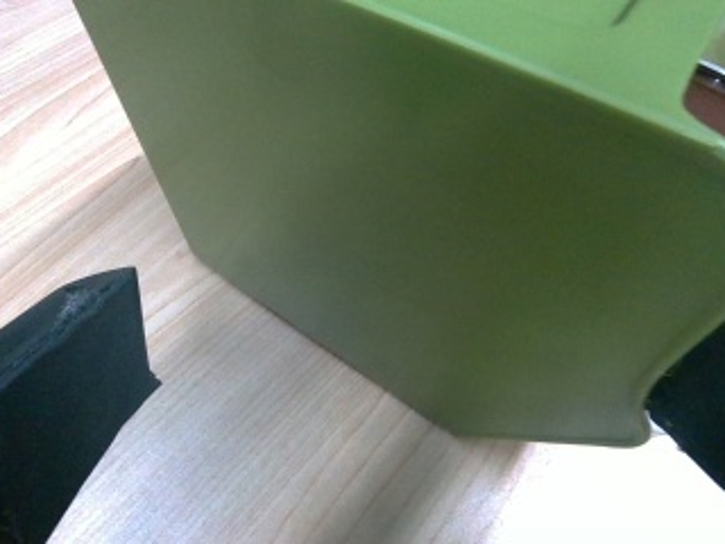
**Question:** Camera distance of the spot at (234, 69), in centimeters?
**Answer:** 9.1

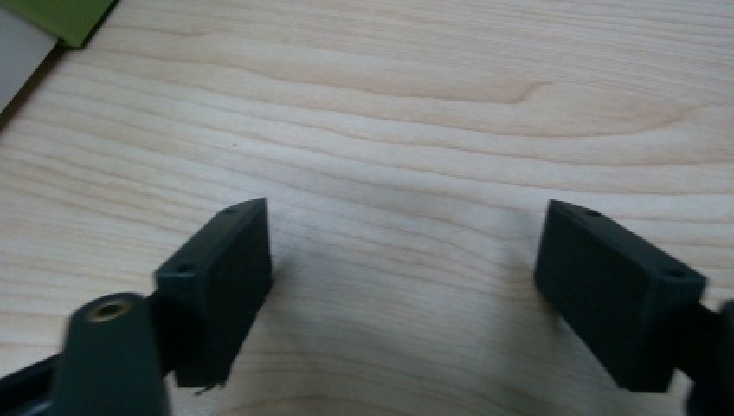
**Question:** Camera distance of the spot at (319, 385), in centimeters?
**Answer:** 9.1

